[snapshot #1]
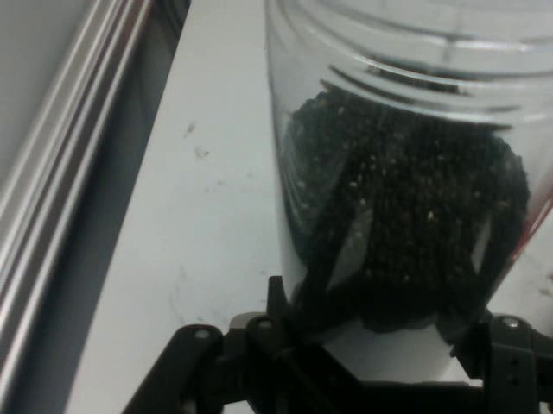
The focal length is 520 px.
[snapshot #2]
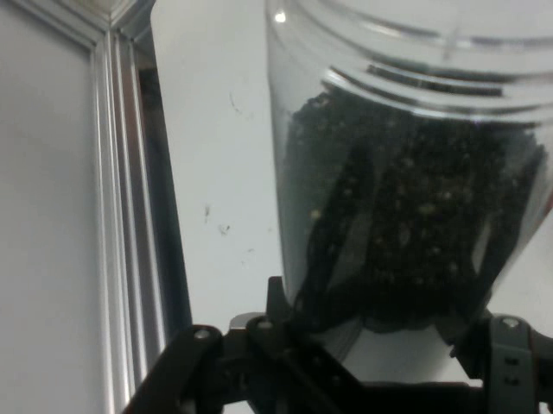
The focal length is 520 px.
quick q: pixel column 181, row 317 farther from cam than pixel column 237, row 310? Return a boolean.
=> True
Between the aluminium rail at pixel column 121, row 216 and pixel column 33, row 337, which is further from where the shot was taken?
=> The aluminium rail at pixel column 121, row 216, it's more distant.
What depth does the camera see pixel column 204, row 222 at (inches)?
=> I'd say 20.6 inches.
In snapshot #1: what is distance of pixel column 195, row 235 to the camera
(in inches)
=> About 16.6 inches.
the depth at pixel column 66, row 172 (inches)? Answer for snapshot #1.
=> The camera is 23.7 inches from pixel column 66, row 172.
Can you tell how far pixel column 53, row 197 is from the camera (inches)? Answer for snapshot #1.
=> Estimated at 22.7 inches.
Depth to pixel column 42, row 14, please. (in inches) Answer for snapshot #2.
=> Roughly 34.9 inches from the viewpoint.
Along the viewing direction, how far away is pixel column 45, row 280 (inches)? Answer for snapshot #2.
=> Roughly 24.8 inches from the viewpoint.
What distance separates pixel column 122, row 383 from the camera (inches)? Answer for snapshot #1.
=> Estimated at 14.3 inches.
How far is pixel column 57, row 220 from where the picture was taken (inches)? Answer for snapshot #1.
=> Maybe 22.9 inches.
